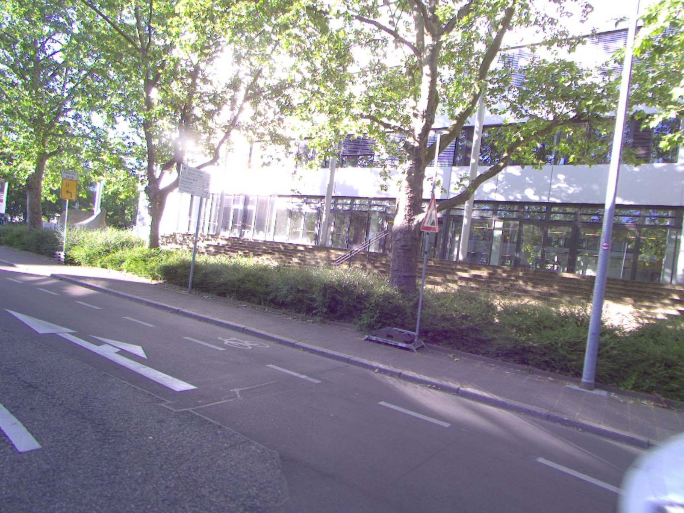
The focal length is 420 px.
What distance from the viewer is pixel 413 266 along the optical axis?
31.8 feet

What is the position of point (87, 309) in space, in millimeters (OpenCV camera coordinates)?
(-5184, 1046, 8927)

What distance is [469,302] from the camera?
9.63m

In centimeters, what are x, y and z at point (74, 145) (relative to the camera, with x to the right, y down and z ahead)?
(-1527, -608, 2531)

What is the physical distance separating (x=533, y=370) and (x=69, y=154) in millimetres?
24494

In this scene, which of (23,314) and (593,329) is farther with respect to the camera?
(593,329)

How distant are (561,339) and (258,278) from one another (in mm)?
7898

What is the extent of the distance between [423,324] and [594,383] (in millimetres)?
3265

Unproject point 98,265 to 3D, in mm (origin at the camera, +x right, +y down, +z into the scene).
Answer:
(-8910, 334, 16093)

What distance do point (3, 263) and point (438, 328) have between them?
16.2 m

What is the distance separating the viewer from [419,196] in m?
9.78

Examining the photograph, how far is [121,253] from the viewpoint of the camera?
16.0 metres

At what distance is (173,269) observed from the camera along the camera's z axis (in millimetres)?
13756

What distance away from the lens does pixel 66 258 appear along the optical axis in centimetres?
1691

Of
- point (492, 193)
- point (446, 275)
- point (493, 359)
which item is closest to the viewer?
point (493, 359)

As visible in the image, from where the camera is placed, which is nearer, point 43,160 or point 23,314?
point 23,314

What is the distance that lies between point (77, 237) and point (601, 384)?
1882 cm

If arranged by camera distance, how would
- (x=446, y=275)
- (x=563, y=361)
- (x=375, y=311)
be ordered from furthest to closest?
(x=446, y=275)
(x=375, y=311)
(x=563, y=361)

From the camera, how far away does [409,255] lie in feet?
31.7

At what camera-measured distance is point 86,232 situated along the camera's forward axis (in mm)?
19610

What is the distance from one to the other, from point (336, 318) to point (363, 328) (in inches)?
35.7

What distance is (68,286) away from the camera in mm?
12147

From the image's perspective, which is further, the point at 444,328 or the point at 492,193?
the point at 492,193
